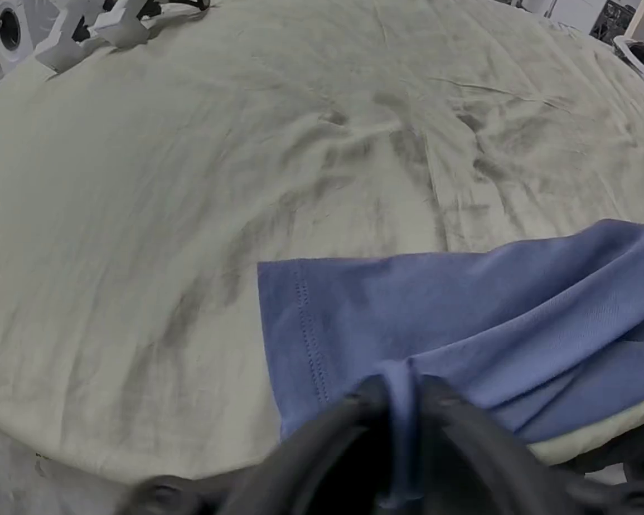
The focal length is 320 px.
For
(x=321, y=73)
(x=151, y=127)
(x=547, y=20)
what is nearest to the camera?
(x=151, y=127)

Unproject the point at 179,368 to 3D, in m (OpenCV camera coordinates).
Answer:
(-0.075, 0.055, 0.149)

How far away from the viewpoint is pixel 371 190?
206 mm

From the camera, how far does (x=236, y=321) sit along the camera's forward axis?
16.2cm

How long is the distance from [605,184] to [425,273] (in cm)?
25.0

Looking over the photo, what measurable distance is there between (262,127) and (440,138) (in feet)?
0.486

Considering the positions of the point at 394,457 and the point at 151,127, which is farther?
the point at 151,127

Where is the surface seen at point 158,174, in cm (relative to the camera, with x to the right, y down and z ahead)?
(-12.6, -5.9, 21.9)

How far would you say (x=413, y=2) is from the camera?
0.502 m

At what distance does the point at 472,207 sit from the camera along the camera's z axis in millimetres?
200

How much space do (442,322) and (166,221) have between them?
17.8 cm

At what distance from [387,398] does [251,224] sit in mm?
134

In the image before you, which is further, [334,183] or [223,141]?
[223,141]

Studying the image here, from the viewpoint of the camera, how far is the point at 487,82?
31.0 centimetres

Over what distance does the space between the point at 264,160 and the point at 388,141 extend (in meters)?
0.097

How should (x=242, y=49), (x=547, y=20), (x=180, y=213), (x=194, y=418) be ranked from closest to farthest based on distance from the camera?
(x=194, y=418) < (x=180, y=213) < (x=242, y=49) < (x=547, y=20)

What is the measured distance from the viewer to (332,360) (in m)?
0.146

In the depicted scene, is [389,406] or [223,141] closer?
[389,406]

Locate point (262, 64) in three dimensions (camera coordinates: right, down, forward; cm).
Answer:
(-7.6, -20.7, 30.7)

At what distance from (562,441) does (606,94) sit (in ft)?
2.044

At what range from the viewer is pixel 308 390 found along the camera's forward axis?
0.139m

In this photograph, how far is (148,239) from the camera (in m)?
0.189

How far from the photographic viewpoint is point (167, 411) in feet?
0.450
